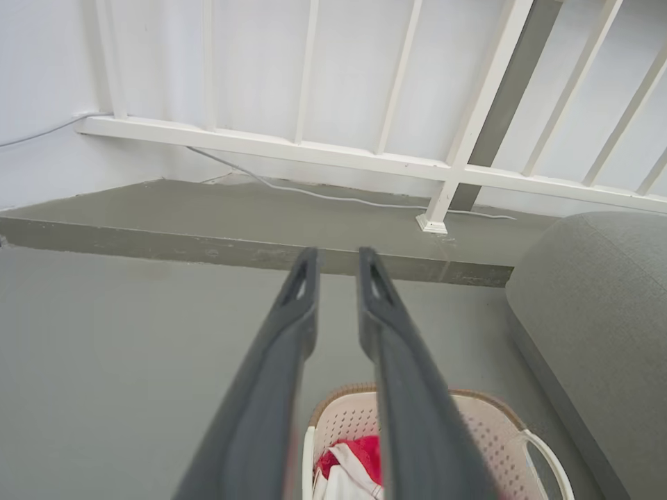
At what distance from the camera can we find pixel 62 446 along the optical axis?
16.99 inches

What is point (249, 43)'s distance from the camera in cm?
82.4

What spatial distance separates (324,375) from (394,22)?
0.838 metres

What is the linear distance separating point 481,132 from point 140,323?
0.968 meters

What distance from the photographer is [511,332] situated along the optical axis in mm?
697

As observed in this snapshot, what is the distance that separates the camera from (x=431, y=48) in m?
0.868

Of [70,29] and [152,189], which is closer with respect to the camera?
[70,29]

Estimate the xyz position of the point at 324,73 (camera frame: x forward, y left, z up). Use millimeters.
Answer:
(883, 23, 470)

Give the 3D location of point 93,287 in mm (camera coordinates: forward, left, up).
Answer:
(644, 468, -74)

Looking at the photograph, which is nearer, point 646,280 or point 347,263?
point 646,280

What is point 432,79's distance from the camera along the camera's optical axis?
91.5 centimetres

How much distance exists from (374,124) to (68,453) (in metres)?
0.958

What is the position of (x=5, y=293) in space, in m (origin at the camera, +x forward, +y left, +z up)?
(0.591, 0.605, -0.081)

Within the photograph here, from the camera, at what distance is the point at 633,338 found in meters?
0.443

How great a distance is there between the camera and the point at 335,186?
104.5 cm

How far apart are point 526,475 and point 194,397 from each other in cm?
46.5

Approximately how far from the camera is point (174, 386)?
52.8cm

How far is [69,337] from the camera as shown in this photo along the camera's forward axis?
55.3 centimetres

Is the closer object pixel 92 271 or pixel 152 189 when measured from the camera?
pixel 92 271

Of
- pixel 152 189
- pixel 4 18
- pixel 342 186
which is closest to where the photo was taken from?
pixel 4 18

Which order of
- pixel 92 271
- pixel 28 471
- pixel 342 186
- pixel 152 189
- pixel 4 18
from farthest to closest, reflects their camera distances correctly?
1. pixel 342 186
2. pixel 152 189
3. pixel 92 271
4. pixel 4 18
5. pixel 28 471

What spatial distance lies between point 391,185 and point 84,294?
0.837 m

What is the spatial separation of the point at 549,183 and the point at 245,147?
755mm
